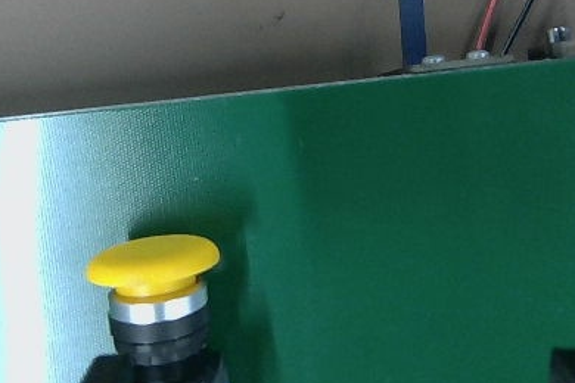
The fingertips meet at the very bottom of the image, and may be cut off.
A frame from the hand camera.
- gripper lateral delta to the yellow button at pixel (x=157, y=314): left by 5.0 centimetres
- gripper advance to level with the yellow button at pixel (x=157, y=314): 4.1 centimetres
